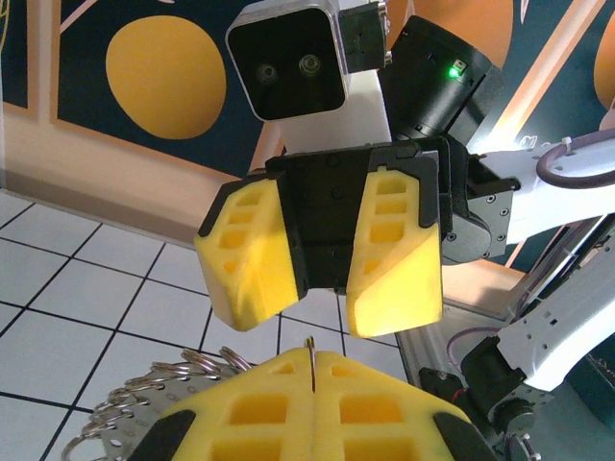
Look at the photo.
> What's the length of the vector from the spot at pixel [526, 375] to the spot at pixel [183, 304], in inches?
16.6 inches
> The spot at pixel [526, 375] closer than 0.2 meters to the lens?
No
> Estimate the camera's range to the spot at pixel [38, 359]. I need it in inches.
15.2 inches
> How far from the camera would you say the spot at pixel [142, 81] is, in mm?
569 millimeters
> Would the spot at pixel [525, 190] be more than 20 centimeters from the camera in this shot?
Yes
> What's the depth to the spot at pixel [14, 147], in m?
0.611 meters
